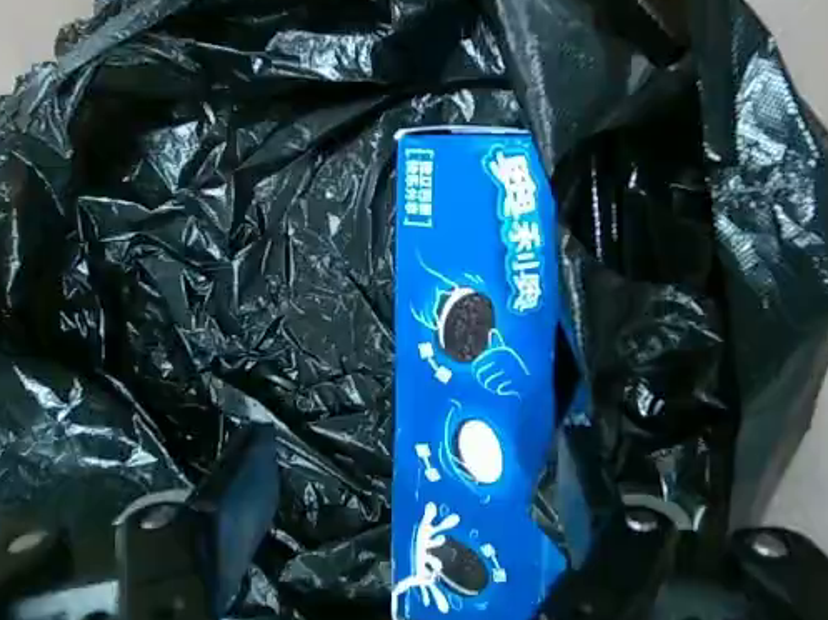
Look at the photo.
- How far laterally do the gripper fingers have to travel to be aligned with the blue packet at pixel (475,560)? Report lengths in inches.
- Right 0.6 inches
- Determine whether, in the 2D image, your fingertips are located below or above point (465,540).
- Above
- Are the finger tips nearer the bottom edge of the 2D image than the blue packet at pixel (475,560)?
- No
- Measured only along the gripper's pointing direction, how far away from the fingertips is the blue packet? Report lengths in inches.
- 1.9 inches
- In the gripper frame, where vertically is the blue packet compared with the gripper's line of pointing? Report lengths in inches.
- Down 2.5 inches
